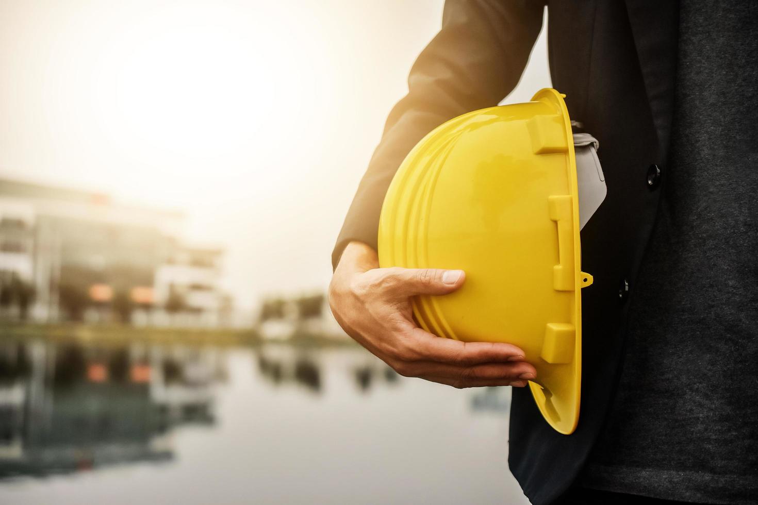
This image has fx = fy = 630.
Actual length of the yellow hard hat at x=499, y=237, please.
260 millimetres
